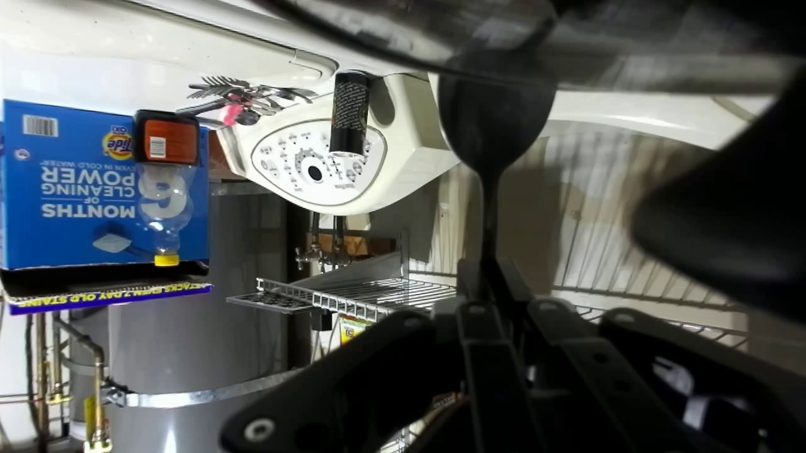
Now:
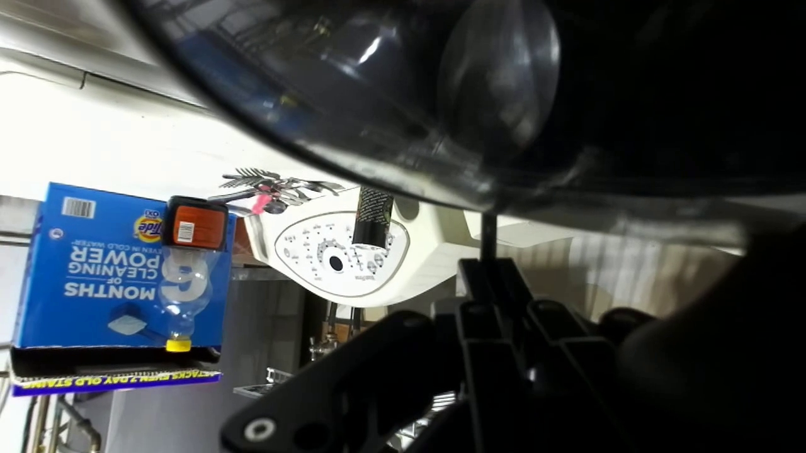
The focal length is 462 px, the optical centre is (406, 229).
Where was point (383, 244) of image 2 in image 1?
[360, 151]
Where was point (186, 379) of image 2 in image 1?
[179, 291]
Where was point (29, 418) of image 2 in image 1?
[29, 337]
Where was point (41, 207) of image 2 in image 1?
[1, 127]
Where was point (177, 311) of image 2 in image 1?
[161, 227]
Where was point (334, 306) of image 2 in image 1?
[316, 216]
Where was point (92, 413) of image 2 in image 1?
[91, 329]
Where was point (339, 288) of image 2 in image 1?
[319, 198]
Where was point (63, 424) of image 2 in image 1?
[63, 341]
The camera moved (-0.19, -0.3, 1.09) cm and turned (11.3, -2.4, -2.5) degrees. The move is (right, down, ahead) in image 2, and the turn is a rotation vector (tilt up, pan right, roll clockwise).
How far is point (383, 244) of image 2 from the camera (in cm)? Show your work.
In image 1: (360, 151)
Lens distortion: small
Corrected for the turn = (360, 151) rotated by (-11.3, 2.4, 2.5) degrees = (381, 241)
Parallax in y = 241 - 244 = -3 px, too small to triangulate
Depth by eye: about 51.8 cm
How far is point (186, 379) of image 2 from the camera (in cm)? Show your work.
In image 1: (179, 291)
Lens distortion: small
Corrected for the turn = (179, 291) rotated by (-11.3, 2.4, 2.5) degrees = (189, 375)
Parallax in y = 375 - 379 = -4 px, too small to triangulate
Depth by eye: about 78.1 cm
